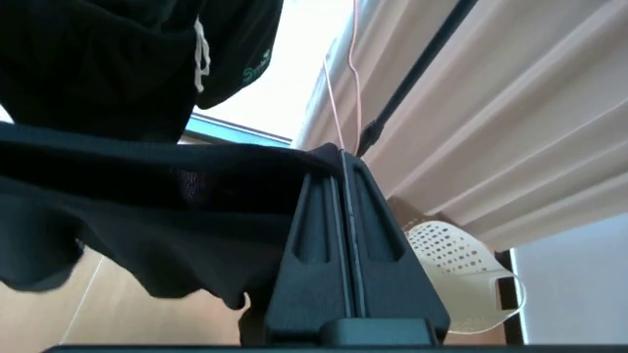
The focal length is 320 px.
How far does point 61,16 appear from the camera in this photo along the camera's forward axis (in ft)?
1.161

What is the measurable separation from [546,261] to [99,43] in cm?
163.2

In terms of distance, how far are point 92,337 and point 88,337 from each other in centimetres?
1.1

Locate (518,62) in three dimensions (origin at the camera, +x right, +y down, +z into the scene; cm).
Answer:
(42.6, -24.6, 66.3)

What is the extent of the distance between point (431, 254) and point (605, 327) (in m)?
0.589

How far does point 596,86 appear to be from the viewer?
68.9 cm

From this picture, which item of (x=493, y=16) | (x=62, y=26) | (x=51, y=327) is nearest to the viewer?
(x=62, y=26)

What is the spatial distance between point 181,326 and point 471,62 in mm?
1171

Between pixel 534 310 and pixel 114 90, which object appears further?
pixel 534 310

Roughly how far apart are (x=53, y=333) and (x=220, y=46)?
1.044 m

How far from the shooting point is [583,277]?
117.0 cm

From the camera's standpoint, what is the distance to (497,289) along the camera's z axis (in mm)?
1169

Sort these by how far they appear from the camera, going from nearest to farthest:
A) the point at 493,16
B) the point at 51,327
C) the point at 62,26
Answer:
the point at 62,26 < the point at 493,16 < the point at 51,327

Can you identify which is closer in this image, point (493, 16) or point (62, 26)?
point (62, 26)

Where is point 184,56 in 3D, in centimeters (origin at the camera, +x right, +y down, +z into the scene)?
(-20.9, -19.6, 50.4)

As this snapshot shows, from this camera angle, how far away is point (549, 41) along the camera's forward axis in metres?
0.610

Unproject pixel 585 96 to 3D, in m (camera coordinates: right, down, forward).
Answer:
(0.608, -0.187, 0.712)

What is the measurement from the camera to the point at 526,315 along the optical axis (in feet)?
4.367

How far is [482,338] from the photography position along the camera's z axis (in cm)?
133.9

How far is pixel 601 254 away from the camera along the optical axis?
1.143 m

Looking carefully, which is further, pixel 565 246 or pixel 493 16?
pixel 565 246

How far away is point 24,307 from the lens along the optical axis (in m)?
0.984

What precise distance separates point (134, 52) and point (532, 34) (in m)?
0.708
